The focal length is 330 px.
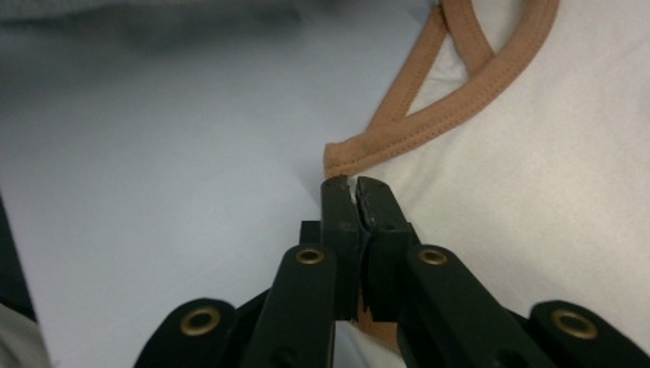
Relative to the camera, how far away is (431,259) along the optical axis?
71mm

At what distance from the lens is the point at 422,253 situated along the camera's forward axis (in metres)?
0.072

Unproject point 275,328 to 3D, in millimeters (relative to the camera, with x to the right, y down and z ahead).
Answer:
(-8, 23, 53)

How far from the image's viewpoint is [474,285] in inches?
2.44

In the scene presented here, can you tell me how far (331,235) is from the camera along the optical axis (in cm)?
7.7

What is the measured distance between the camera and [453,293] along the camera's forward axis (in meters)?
0.061

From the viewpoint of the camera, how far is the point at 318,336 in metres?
0.051

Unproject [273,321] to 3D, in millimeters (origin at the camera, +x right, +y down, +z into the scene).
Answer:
(-8, 22, 54)

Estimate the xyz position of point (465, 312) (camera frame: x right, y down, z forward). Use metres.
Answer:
(0.024, 0.022, 0.056)

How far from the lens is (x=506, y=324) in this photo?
53 millimetres

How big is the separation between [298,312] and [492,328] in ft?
0.103

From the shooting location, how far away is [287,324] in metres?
0.054

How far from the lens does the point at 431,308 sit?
0.060m
